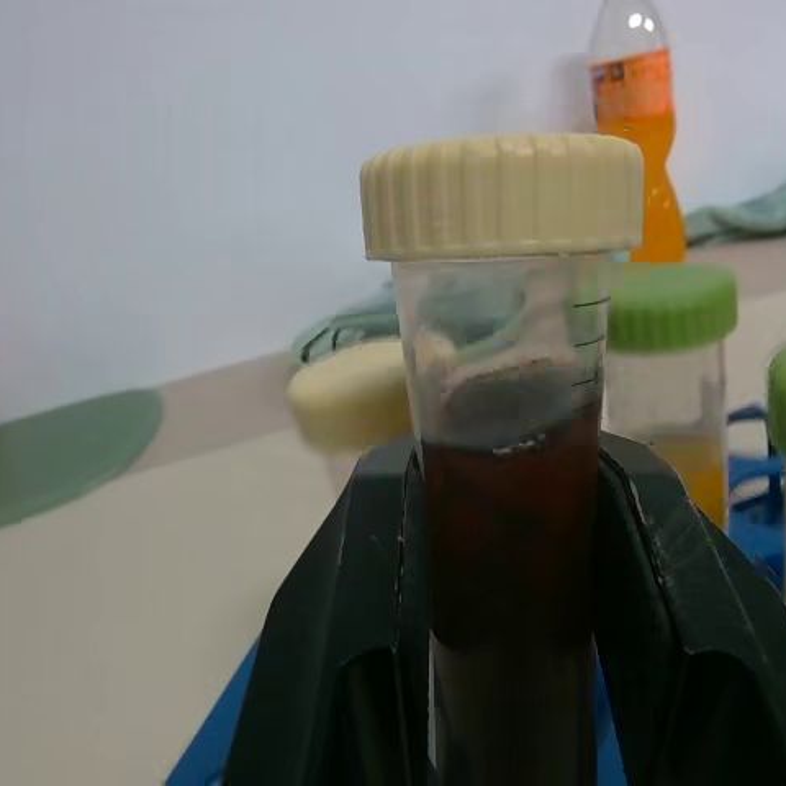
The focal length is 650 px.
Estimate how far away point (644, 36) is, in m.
0.478
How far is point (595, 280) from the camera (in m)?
0.073
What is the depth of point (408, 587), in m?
0.065
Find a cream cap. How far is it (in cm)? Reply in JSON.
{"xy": [518, 195], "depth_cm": 6.3}
